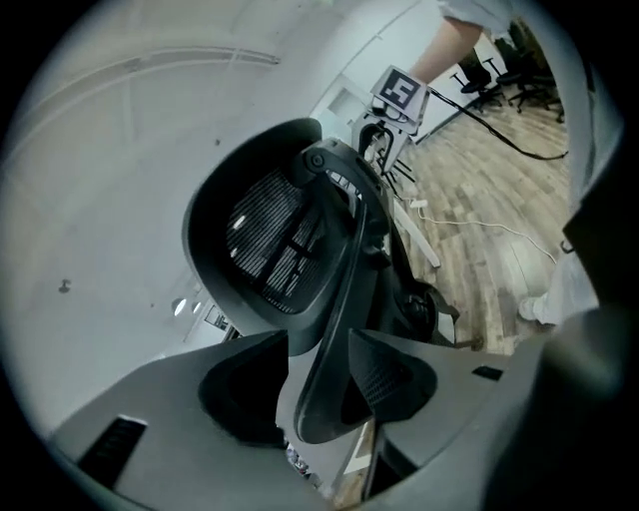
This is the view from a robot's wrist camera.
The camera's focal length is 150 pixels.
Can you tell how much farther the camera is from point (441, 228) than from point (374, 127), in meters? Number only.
0.88
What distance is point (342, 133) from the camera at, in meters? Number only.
3.73
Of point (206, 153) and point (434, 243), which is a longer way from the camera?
point (206, 153)
